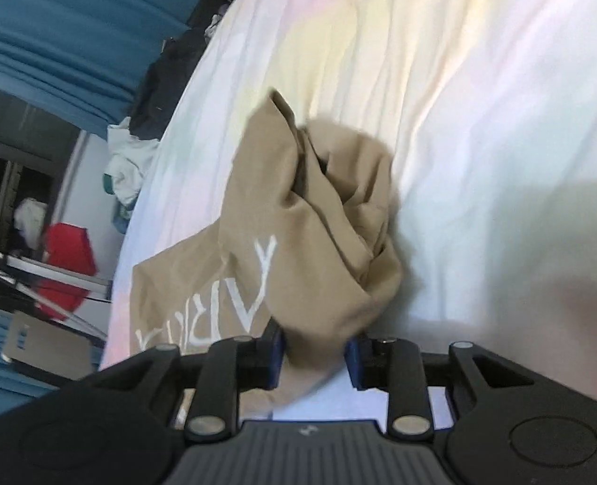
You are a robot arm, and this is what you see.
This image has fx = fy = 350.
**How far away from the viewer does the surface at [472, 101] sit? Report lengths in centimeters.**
~15.8 cm

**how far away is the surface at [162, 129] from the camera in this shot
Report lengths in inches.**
~40.2 in

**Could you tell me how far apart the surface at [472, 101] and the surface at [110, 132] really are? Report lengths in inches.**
~52.5 in

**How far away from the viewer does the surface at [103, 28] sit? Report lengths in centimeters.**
~110.8 cm

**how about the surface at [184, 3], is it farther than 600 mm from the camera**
Yes

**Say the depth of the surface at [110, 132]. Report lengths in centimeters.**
~115.4 cm

